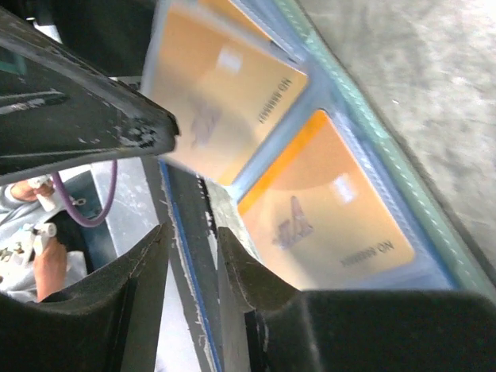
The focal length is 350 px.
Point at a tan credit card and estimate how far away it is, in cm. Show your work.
Pixel: (323, 228)
Endpoints: (276, 159), (354, 280)
Size in the image = √((354 − 276)² + (280 − 159)²) = 144 px
Actual size ≈ 5.6 cm
Depth = focal length × actual size / size in the image = 350 × 5.6 / 144 = 13.6 cm
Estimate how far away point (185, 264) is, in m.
0.31
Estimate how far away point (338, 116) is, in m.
0.11
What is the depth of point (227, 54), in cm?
14.5
